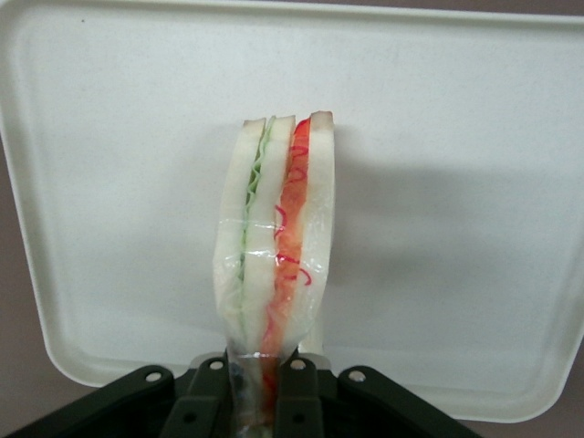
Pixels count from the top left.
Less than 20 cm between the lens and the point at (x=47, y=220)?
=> No
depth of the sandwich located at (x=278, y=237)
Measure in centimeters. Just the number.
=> 14.1
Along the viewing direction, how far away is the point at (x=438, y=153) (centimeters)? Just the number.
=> 21.3
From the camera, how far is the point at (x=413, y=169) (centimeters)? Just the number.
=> 21.7
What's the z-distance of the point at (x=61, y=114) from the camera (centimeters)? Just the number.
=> 21.9
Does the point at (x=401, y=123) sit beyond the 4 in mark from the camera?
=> Yes
